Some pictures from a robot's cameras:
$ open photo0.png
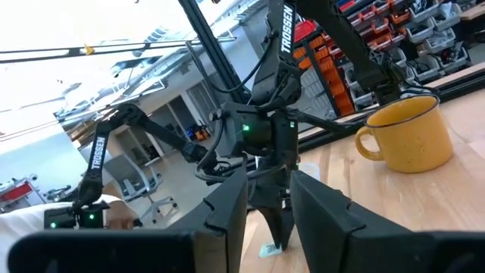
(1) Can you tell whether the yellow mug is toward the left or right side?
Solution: Right
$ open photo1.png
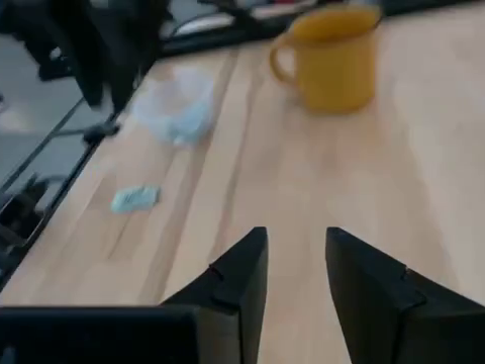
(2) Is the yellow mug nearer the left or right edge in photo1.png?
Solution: Right
